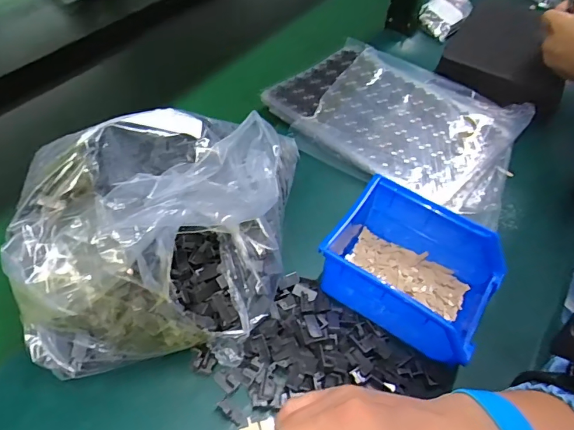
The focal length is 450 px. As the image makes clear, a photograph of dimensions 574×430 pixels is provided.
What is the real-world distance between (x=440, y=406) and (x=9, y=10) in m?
0.913

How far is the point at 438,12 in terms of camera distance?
72.9 centimetres

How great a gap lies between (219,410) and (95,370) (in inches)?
3.82

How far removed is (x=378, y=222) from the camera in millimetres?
445

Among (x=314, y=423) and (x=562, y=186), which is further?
(x=562, y=186)

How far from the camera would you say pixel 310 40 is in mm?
763

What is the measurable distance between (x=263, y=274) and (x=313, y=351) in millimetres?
75

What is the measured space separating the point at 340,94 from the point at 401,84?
8.5cm

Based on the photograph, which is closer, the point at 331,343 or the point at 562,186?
the point at 331,343

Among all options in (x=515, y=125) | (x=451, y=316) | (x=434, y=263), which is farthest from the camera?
(x=515, y=125)

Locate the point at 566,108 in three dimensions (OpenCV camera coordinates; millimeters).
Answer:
(348, -132, 558)

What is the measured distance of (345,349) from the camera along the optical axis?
36.3cm

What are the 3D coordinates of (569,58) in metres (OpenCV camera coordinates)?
(0.322, -0.179, 0.512)

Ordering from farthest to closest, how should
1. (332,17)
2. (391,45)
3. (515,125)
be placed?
(332,17)
(391,45)
(515,125)

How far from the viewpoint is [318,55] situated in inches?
28.66

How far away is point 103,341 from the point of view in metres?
0.319

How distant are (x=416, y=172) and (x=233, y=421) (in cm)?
31.8

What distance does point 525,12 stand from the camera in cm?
80.2

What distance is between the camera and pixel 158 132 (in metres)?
0.333

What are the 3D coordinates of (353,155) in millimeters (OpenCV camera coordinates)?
(74, -67, 505)

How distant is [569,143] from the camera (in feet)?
1.763

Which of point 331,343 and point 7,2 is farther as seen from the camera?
point 7,2

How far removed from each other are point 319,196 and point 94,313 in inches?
11.31
